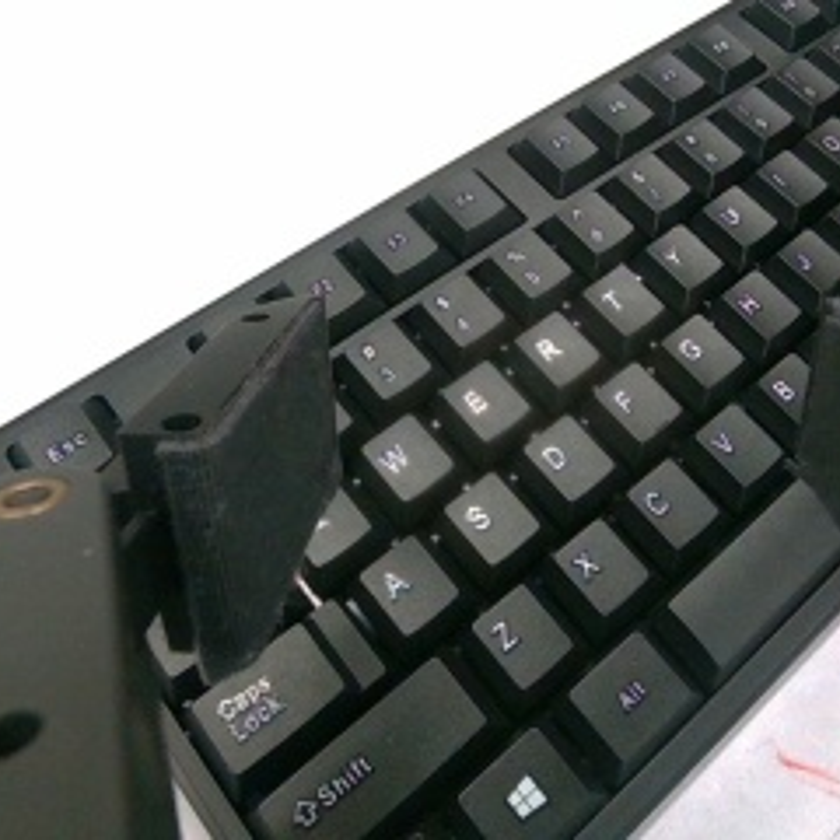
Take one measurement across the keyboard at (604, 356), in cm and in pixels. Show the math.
Actual size ≈ 13.2 cm
Opposite edges: (479, 144), (789, 668)
Size in pixels = sqrt((789 - 479)^2 + (668 - 144)^2) = 609 px
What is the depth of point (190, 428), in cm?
7.8
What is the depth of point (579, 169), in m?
0.176
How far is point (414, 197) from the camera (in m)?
0.172
